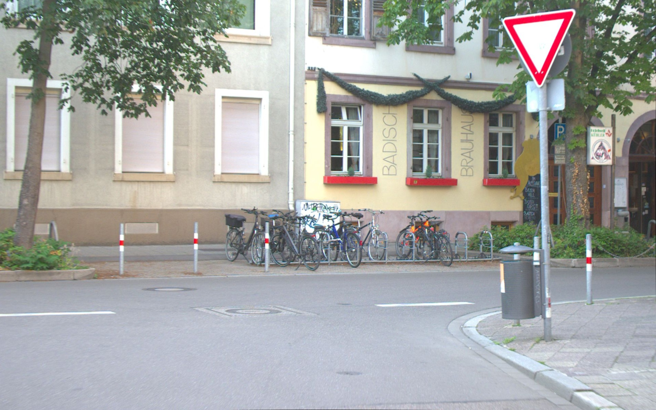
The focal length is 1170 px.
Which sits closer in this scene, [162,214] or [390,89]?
[162,214]

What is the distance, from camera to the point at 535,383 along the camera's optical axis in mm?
9980

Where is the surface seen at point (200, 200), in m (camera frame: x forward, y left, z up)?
(28.58, 3.06, 0.02)

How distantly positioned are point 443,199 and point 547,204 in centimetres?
335

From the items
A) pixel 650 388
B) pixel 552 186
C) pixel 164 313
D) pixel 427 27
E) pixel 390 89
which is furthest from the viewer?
pixel 552 186

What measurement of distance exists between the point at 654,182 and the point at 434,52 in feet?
32.8

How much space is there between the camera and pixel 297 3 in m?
29.7

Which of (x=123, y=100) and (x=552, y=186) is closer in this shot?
(x=123, y=100)

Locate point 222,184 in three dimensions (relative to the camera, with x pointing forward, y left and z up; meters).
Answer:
(28.83, 2.54, 0.40)

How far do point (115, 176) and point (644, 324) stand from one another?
54.8 feet

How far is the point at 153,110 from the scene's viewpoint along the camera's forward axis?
22.9 m

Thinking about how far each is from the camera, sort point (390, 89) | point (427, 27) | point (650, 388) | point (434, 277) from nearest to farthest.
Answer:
1. point (650, 388)
2. point (434, 277)
3. point (427, 27)
4. point (390, 89)

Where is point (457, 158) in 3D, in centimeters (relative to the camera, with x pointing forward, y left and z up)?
(3187, -358, 115)

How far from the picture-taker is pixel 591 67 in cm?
2585

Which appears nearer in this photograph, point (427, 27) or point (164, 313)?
point (164, 313)

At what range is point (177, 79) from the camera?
76.4ft

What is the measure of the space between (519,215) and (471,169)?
203cm

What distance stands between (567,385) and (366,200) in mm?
21222

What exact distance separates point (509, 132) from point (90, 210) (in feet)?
39.8

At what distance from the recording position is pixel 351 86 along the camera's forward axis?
1193 inches

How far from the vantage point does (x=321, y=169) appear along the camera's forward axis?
30024mm

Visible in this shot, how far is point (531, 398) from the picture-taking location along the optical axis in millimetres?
9153

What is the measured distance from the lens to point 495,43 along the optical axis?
93.2 ft
